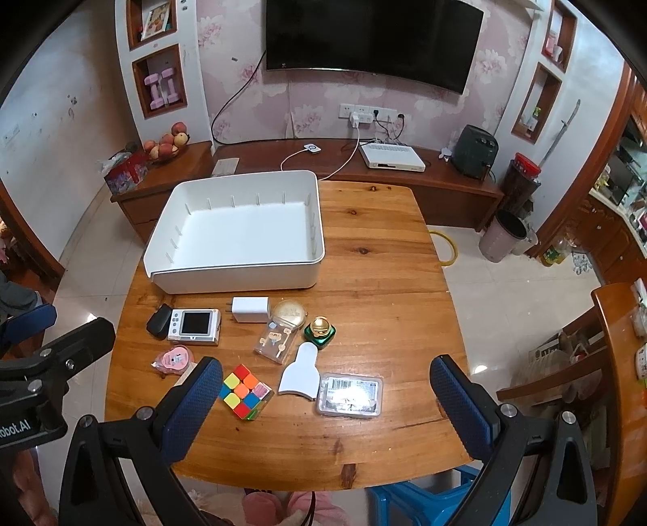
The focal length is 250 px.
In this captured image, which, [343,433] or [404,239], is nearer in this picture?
[343,433]

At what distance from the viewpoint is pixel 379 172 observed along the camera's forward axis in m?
1.12

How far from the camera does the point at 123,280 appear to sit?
113.0cm

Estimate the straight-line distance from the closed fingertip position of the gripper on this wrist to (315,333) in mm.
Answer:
217

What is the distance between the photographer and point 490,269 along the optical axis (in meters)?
1.33

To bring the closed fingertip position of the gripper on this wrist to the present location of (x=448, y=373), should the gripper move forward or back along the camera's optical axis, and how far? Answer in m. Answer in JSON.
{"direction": "back", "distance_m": 0.040}

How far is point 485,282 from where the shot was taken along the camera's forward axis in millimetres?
1273

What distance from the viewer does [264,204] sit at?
1.726 feet

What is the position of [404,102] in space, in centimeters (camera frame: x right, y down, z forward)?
(43.7, -103.3, 107.1)

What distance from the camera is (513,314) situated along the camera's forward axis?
1.17 meters

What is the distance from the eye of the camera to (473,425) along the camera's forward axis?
6.7 centimetres

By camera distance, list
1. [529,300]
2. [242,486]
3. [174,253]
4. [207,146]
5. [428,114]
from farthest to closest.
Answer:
1. [529,300]
2. [428,114]
3. [207,146]
4. [174,253]
5. [242,486]

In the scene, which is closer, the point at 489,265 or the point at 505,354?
the point at 505,354

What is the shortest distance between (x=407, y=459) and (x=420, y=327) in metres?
0.22

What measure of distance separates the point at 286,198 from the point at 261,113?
98.1 centimetres

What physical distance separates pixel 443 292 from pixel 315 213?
0.939 feet

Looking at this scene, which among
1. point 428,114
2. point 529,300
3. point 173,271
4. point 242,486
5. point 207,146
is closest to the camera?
point 242,486

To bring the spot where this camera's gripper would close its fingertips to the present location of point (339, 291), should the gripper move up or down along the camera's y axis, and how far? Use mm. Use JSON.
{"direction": "up", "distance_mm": 29}

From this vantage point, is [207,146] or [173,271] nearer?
[173,271]

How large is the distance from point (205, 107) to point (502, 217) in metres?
1.83

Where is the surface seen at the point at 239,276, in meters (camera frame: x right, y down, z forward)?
(-0.134, -0.016, 0.368)

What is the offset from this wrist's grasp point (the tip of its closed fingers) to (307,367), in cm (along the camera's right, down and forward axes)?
(-2.8, 7.7, 20.9)

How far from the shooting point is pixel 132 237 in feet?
4.26

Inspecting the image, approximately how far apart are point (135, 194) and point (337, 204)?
1000 mm

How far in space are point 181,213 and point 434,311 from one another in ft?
1.82

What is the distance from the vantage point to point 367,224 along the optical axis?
20.52 inches

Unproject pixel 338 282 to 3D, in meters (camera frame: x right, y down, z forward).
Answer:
(0.020, -0.007, 0.439)
